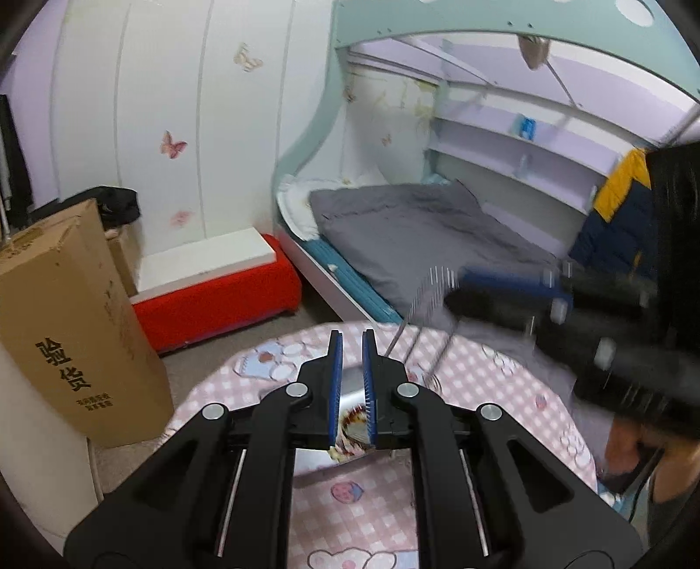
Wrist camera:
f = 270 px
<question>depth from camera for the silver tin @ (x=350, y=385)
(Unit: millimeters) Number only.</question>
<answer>291</answer>
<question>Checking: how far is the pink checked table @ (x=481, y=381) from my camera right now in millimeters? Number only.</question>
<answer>331</answer>
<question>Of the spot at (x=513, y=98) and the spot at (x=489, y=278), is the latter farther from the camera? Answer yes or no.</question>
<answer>no</answer>
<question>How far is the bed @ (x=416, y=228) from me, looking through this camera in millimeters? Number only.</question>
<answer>1179</answer>
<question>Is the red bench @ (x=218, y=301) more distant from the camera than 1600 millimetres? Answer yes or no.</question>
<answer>no</answer>
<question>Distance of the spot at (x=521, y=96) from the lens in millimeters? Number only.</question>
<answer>1129</answer>
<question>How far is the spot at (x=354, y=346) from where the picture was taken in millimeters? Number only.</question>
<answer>368</answer>
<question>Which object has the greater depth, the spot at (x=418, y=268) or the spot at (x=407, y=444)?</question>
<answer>spot at (x=418, y=268)</answer>
